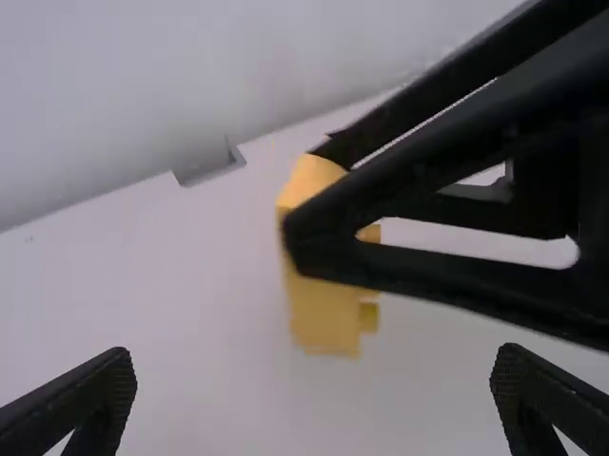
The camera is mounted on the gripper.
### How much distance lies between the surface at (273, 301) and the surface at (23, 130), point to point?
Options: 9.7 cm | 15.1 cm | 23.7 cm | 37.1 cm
23.7 cm

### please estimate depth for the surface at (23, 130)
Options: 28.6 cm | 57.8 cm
28.6 cm

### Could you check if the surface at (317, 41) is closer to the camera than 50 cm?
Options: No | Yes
Yes

